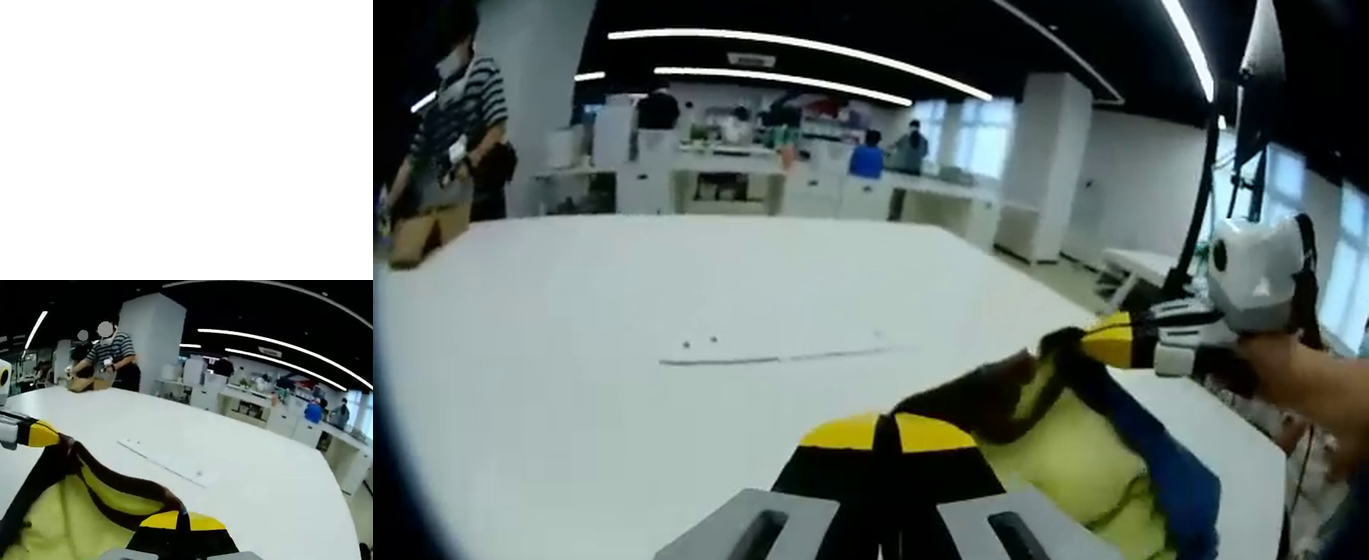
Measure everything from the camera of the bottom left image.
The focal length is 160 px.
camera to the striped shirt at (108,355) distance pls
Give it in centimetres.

The camera is separated from the striped shirt at (108,355) by 141.6 centimetres.

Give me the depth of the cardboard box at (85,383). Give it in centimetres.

The camera is separated from the cardboard box at (85,383) by 105.1 centimetres.

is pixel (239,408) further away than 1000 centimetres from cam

no

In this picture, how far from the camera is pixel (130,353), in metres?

In this image, the depth of pixel (130,353) is roughly 1.478 metres.

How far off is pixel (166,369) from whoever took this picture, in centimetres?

Pixel (166,369) appears at a camera distance of 268.0 centimetres.

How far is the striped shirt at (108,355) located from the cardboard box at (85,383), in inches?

The 3D distance between the striped shirt at (108,355) and the cardboard box at (85,383) comes to 20.9 inches.

